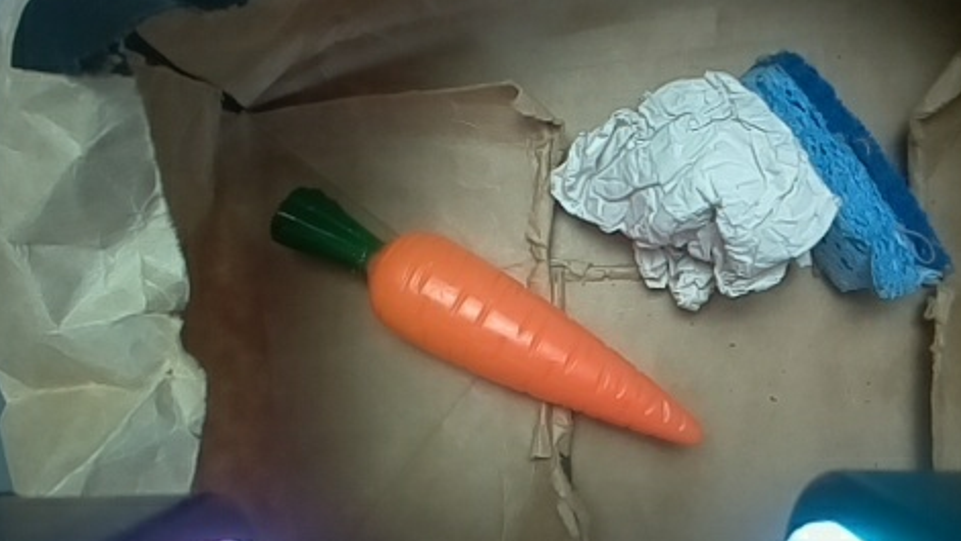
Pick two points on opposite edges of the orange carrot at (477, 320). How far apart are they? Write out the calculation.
Real size ≈ 12.2 cm
Endpoints: (287, 201), (673, 442)
Apparent size = √((673 − 287)² + (442 − 201)²) = 455 px
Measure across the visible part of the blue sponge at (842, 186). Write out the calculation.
Real size ≈ 6.8 cm
Endpoints: (772, 55), (901, 297)
Apparent size = √((901 − 772)² + (297 − 55)²) = 274 px
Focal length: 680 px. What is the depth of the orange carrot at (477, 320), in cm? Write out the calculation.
Depth = focal length × real size / apparent size = 680 × 12.2 / 455 = 18.2 cm
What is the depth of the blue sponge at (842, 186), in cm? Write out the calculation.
Depth = focal length × real size / apparent size = 680 × 6.8 / 274 = 16.9 cm
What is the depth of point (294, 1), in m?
0.160
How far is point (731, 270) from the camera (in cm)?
15.8
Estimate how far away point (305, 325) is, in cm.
20.3
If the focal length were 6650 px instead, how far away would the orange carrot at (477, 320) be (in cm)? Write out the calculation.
Depth = focal length × real size / apparent size = 6650 × 12.2 / 455 = 178.3 cm
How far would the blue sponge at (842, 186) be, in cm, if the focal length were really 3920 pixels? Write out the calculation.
Depth = focal length × real size / apparent size = 3920 × 6.8 / 274 = 97.3 cm
